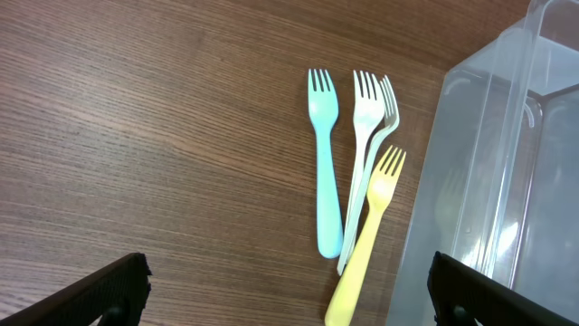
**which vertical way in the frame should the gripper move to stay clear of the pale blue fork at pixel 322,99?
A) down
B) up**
A

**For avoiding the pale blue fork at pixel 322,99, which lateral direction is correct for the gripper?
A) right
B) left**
B

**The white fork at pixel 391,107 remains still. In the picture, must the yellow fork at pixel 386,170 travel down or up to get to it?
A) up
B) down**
A

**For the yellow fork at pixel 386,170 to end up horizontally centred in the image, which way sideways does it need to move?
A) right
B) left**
B

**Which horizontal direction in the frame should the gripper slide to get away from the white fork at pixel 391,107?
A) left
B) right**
A

